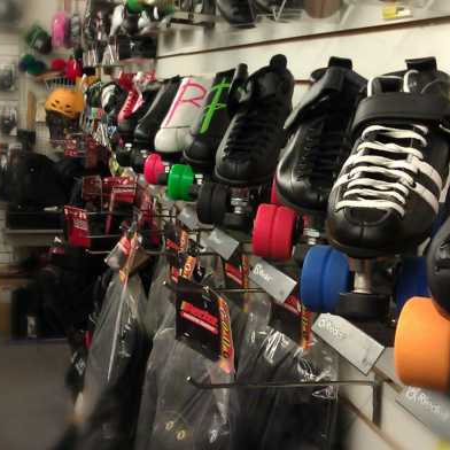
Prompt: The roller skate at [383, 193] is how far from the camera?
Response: 3.0 feet

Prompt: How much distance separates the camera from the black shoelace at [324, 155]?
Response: 3.6 feet

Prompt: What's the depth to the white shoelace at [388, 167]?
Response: 3.1 feet

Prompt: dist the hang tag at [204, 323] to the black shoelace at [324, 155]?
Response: 1.1 feet

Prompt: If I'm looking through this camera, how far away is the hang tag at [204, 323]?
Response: 4.4 feet

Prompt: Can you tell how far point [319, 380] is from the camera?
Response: 4.3 feet

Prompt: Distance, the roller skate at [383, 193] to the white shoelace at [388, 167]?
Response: 0.1 feet

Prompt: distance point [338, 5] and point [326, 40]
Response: 0.3 feet

